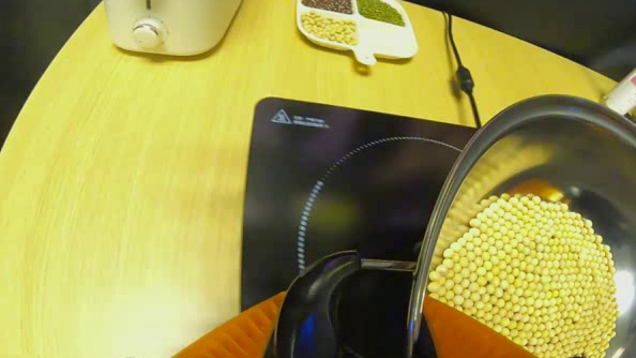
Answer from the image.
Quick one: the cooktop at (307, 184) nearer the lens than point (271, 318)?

No

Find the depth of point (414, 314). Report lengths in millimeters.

111mm

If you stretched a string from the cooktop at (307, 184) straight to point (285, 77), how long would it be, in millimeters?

153mm

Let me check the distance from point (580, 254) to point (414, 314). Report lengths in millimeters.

168mm

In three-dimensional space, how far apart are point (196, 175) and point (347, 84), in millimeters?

182mm

